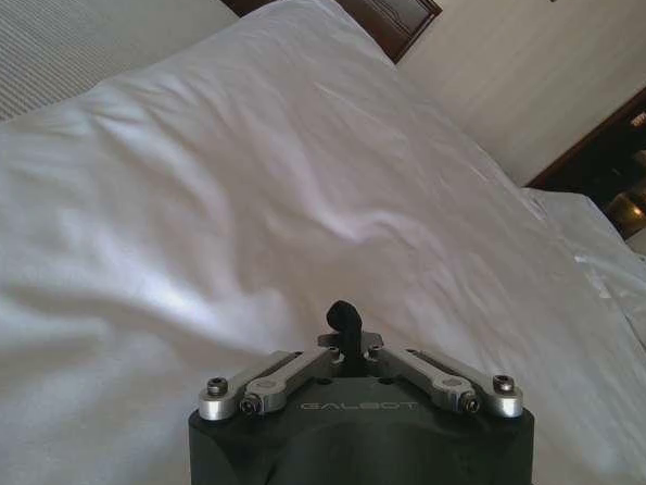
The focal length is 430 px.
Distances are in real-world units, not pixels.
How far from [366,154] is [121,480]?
1.447ft

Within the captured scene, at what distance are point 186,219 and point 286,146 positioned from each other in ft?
0.57

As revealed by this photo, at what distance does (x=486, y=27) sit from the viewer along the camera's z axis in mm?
2943

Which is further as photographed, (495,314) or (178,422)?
(495,314)

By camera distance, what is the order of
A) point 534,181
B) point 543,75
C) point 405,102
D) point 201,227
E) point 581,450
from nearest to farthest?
point 201,227 < point 581,450 < point 405,102 < point 543,75 < point 534,181

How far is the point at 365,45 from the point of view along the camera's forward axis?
1.13m

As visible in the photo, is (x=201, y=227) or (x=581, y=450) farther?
(x=581, y=450)

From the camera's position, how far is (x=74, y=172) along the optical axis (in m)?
0.22

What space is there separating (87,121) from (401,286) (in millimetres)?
253

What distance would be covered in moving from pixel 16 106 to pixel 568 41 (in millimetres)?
3442

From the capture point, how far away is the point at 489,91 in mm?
3164

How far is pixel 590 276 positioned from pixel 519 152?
257.8cm

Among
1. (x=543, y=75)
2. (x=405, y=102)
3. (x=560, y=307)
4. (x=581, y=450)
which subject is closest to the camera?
(x=581, y=450)

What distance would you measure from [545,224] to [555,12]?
2.48 m

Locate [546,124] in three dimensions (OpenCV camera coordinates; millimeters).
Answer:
(1706, -899, 3248)

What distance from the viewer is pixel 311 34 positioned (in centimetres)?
85.4

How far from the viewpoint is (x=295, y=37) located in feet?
2.47

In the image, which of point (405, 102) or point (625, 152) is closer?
point (405, 102)

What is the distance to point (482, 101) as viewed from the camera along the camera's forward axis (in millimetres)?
3205

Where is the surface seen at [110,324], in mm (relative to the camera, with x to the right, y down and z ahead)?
(-89, 34, 178)

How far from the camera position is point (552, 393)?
1.473ft

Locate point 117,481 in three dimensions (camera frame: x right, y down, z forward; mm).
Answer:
(-69, 81, 144)

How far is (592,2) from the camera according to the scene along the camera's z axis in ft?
9.22
